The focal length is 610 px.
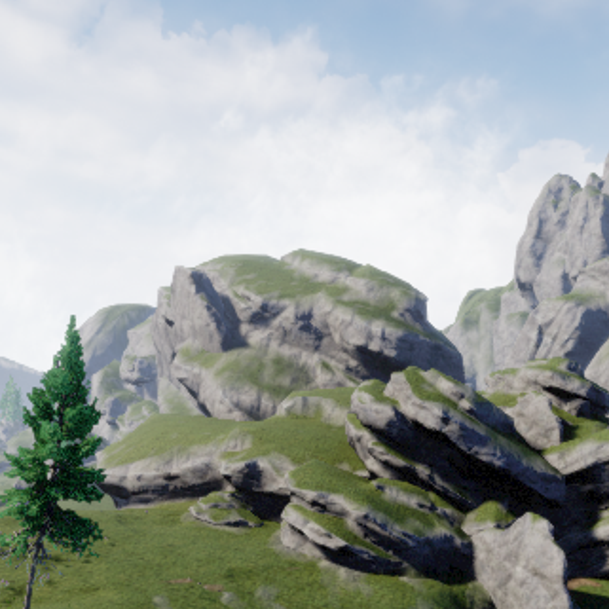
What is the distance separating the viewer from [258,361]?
3100 inches

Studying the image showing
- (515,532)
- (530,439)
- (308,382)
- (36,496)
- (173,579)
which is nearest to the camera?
(36,496)

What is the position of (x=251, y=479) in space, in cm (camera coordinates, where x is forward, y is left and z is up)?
(5492, 506, -1663)

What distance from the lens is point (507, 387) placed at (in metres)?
64.5

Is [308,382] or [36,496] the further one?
[308,382]

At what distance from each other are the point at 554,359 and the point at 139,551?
4463 cm

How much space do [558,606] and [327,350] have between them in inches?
1709

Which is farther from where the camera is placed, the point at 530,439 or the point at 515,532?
the point at 530,439

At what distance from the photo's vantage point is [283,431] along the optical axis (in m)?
60.2

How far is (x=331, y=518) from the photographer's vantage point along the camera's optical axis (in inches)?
1834

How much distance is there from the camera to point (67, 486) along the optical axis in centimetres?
2762

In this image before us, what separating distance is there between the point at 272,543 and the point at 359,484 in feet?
28.6

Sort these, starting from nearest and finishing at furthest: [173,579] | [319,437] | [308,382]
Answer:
[173,579] < [319,437] < [308,382]

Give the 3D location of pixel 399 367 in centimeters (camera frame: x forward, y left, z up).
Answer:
(7425, -1131, -826)

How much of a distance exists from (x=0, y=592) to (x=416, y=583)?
2824 cm

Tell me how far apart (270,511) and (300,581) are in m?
13.4

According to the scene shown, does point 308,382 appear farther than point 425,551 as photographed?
Yes

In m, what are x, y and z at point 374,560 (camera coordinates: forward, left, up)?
(44.30, -5.16, -19.53)

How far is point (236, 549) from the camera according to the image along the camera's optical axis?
45.3m

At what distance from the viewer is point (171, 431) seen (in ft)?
208

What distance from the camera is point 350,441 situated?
5582 centimetres

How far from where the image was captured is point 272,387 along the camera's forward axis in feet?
247

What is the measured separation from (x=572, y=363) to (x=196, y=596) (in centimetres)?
4358
